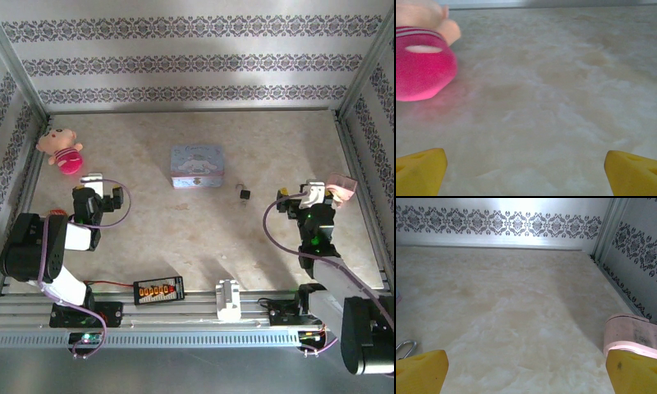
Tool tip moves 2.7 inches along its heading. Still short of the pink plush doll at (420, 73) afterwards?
Yes.

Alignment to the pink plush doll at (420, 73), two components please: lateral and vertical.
Left: 4.4 inches, then up: 0.9 inches.

